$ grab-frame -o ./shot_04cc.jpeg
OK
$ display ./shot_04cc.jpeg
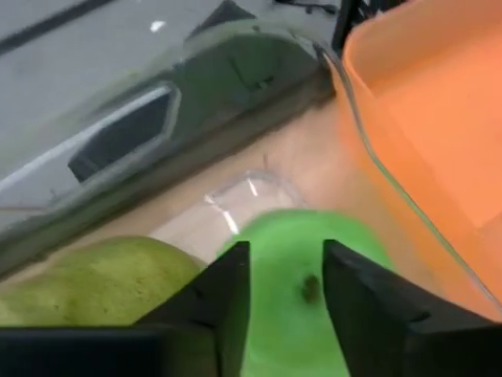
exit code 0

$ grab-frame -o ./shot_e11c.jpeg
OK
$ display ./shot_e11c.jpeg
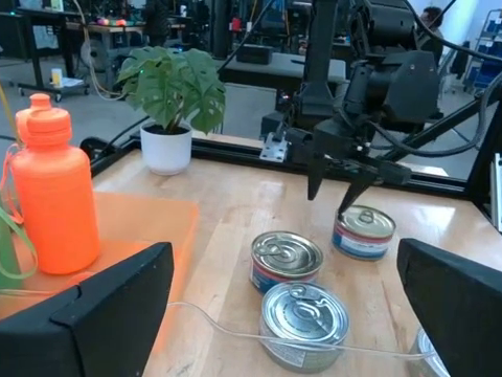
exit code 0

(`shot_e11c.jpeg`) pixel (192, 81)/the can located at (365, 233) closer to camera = can located at (365, 233)
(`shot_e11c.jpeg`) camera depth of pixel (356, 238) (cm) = 46.2
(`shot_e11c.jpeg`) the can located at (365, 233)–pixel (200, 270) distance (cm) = 22.5
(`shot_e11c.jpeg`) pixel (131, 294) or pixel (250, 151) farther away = pixel (250, 151)
